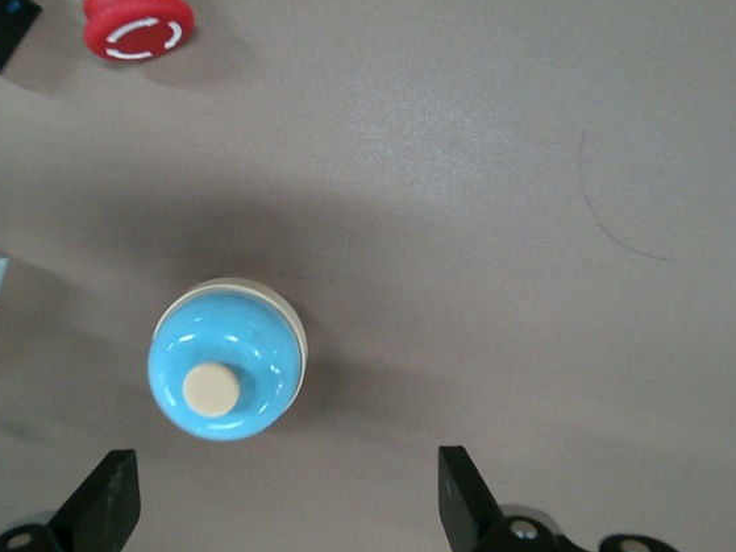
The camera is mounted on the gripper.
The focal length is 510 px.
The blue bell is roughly 6cm across.
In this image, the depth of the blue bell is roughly 18cm.
